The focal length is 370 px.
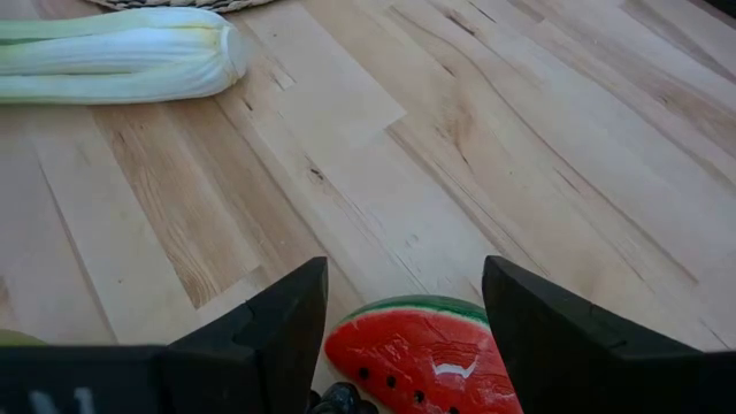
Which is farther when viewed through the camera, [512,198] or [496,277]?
[512,198]

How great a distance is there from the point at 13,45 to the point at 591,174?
38.8cm

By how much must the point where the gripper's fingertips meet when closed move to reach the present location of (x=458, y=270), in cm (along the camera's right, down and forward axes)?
(3.6, 1.6, 9.9)

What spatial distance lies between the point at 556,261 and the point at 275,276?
158 millimetres

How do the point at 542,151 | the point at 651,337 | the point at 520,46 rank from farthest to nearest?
the point at 520,46
the point at 542,151
the point at 651,337

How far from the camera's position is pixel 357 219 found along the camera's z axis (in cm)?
22.4

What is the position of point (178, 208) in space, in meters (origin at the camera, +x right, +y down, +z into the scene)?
(-0.123, 0.000, 0.234)

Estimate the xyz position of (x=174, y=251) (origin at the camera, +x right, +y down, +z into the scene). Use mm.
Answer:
(-120, 26, 224)

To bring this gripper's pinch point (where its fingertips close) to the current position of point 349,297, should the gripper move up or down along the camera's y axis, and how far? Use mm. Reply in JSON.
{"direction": "down", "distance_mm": 31}

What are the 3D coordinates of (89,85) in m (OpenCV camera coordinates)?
(-0.192, -0.082, 0.249)

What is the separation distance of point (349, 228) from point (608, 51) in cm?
22.1

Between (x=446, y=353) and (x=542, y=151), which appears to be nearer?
(x=446, y=353)

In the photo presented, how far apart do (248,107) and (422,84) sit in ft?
0.401

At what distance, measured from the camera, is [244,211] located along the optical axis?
231mm

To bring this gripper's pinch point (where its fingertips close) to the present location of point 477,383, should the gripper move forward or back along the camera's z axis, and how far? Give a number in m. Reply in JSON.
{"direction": "forward", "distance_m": 0.049}

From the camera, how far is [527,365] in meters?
0.081

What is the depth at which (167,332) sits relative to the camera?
0.205 metres

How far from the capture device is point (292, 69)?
27.2cm

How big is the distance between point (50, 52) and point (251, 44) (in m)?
0.128

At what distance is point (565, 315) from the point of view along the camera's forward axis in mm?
68

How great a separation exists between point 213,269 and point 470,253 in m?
0.149

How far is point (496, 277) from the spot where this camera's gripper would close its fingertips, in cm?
2.5

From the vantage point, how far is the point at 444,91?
25.6 centimetres

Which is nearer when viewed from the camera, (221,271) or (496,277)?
(496,277)

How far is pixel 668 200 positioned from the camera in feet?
0.709

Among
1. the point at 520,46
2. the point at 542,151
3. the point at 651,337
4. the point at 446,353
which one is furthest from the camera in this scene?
the point at 520,46

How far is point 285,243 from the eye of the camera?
0.221m
